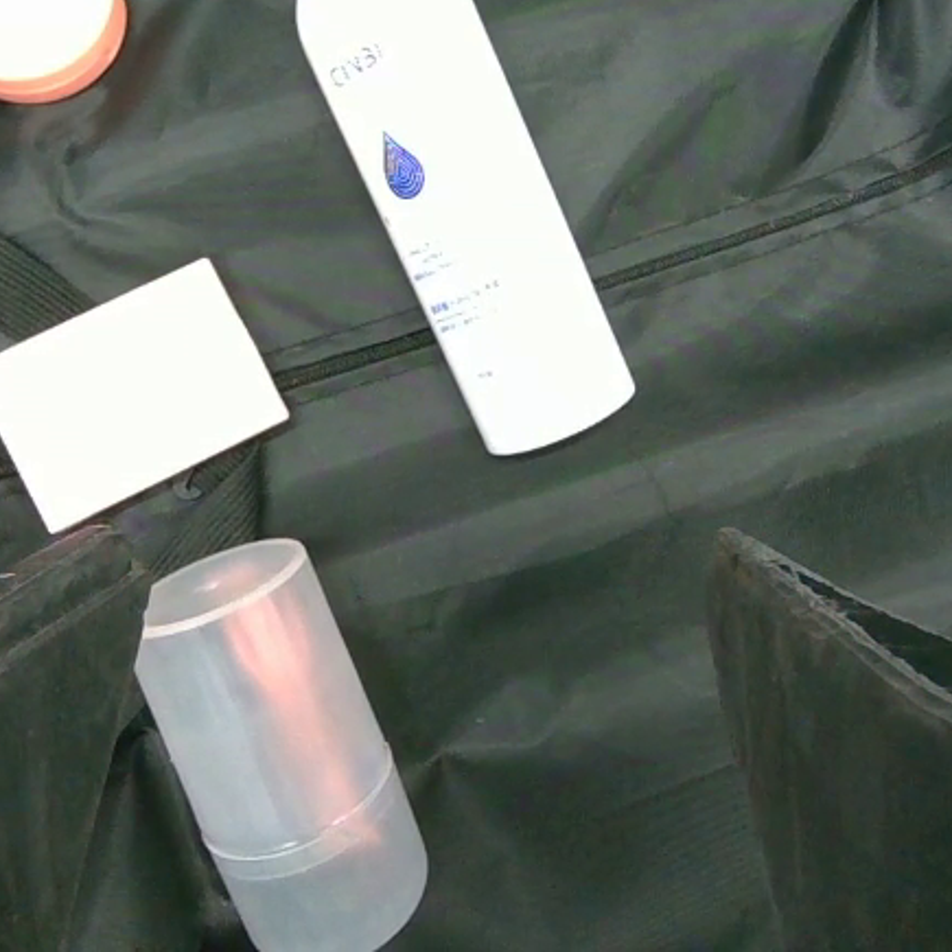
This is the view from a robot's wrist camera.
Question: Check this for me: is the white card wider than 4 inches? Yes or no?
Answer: No.

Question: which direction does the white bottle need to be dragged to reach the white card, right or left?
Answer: left

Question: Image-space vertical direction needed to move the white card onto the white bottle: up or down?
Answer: up

